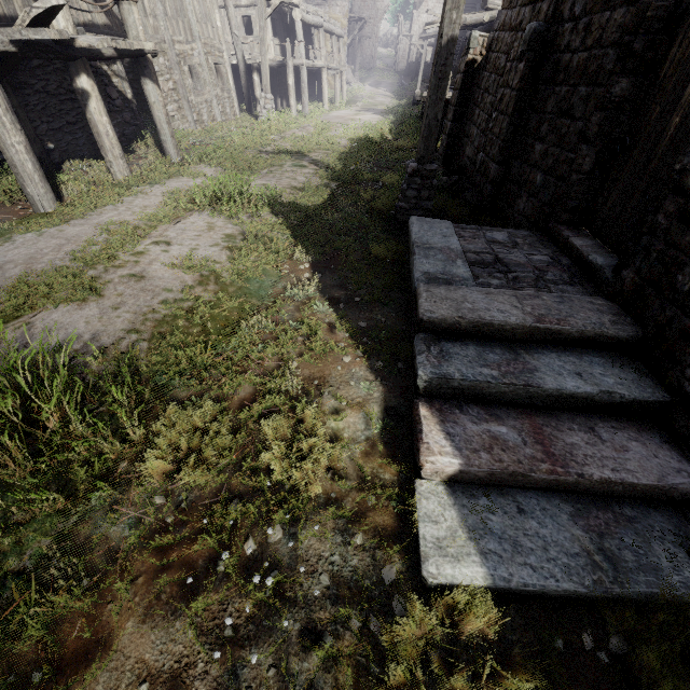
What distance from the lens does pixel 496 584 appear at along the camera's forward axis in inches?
91.8

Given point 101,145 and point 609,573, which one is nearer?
point 609,573

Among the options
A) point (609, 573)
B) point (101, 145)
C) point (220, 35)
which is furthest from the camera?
point (220, 35)

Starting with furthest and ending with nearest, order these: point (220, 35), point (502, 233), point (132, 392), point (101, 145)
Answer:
1. point (220, 35)
2. point (101, 145)
3. point (502, 233)
4. point (132, 392)

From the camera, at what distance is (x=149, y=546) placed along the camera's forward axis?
8.34 ft

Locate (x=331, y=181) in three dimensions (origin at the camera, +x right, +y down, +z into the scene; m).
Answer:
(-0.36, -4.42, 9.34)

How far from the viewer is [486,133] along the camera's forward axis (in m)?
9.12

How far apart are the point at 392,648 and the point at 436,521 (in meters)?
0.82

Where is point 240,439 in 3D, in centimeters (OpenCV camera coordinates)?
(-96, 87, 317)

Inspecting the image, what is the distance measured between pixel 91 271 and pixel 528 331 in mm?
5783

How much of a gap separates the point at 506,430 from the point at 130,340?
396 cm

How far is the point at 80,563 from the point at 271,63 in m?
25.9

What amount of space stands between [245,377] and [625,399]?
376cm

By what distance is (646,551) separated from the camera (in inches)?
103

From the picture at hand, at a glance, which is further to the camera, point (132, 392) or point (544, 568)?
point (132, 392)

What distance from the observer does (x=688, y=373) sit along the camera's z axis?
3115mm

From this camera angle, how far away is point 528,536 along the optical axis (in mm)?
2592

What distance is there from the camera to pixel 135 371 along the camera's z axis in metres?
3.44

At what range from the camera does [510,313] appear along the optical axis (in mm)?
3693

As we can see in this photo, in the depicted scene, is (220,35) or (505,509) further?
(220,35)

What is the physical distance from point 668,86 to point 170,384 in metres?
6.65

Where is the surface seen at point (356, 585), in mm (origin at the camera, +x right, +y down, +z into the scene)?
(80, 1700, 2434)

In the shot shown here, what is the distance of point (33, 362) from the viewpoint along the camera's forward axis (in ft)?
10.6
